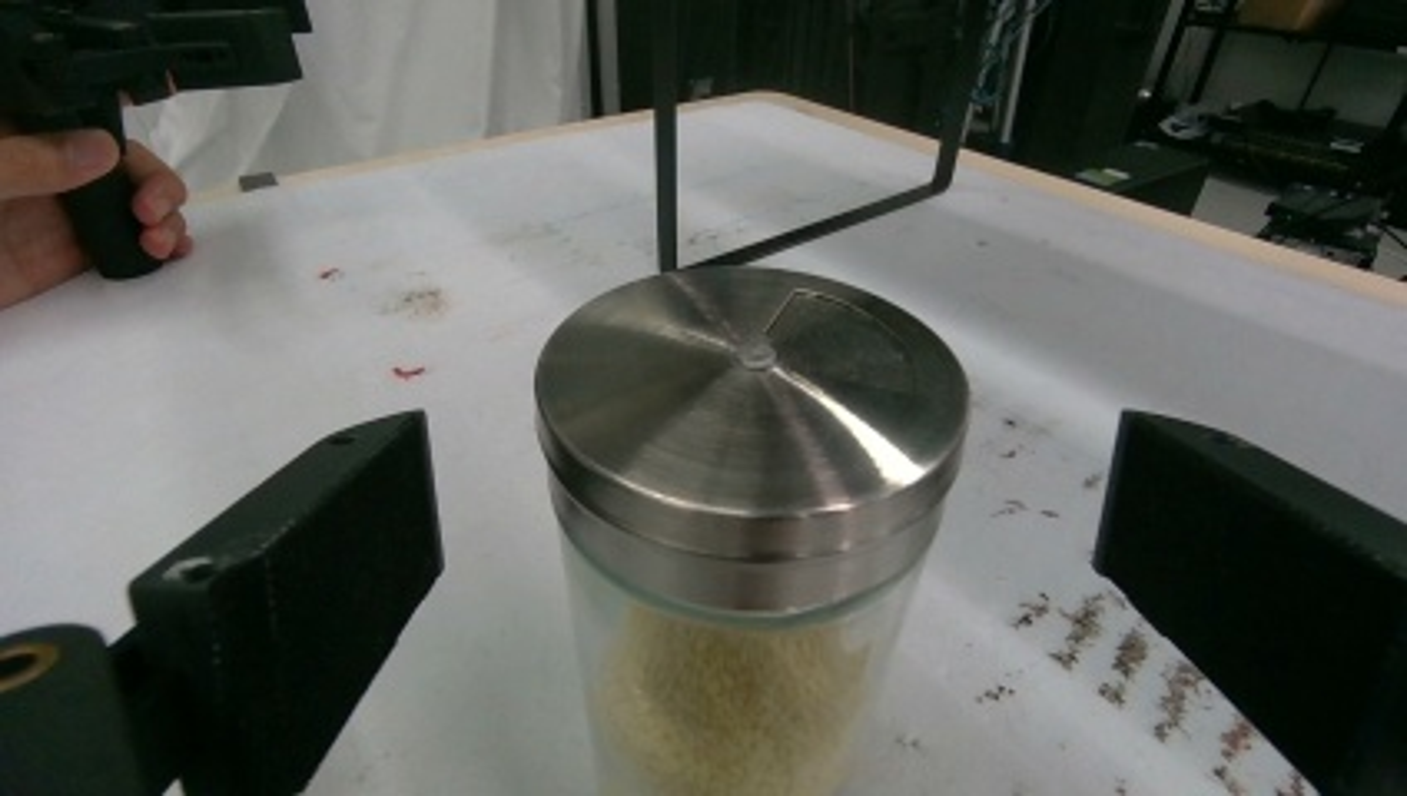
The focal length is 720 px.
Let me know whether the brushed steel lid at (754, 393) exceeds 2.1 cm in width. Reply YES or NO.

YES

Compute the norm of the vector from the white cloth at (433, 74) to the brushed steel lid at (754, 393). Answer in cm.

Best guess: 166.5 cm.

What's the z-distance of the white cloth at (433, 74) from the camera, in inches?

It's about 58.8 in away.

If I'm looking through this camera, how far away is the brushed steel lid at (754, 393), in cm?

Somewhere near 7.8 cm.

